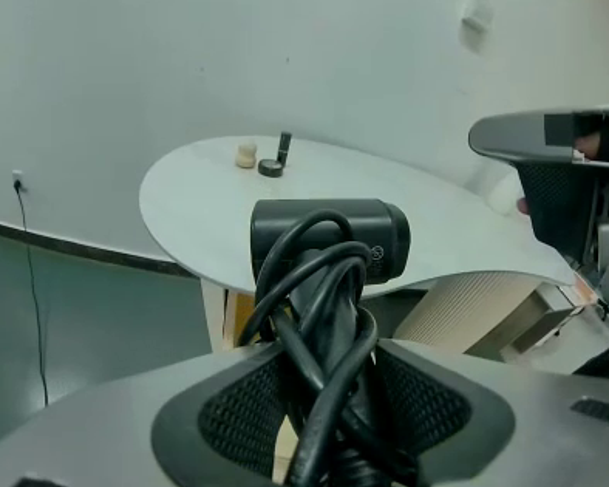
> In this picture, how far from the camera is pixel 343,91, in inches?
about 24.1 inches
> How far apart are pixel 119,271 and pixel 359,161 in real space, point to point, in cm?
about 120.7 centimetres
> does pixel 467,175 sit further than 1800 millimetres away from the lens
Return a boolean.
false
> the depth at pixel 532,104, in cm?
about 57.6 centimetres
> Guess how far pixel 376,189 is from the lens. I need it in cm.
about 50.4 centimetres
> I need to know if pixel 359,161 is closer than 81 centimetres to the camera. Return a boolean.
true
